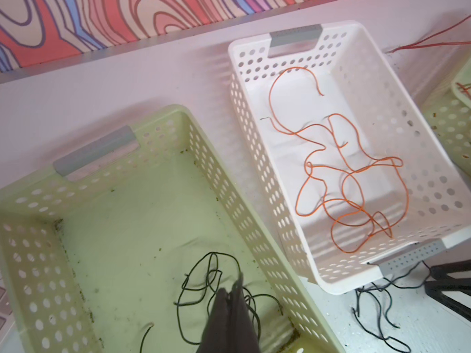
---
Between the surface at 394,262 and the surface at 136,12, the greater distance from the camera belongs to the surface at 136,12.
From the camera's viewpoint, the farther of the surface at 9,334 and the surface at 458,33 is the surface at 458,33.
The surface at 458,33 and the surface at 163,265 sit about 70.4 cm from each other.
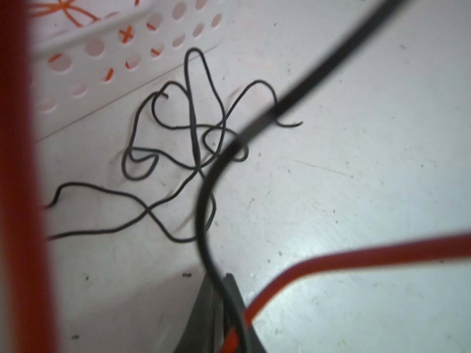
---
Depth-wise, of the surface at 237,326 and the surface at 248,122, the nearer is the surface at 237,326.
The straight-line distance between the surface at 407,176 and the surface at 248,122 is 12.1 cm.
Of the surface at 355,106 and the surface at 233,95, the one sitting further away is the surface at 355,106.
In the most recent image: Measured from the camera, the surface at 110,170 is 10.1 cm away.
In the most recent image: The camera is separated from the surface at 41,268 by 8.2 cm.
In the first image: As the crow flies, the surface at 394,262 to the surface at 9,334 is 40.0 cm.
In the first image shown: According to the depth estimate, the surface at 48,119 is 32.0 cm from the camera.
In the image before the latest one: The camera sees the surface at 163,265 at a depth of 27.4 cm.
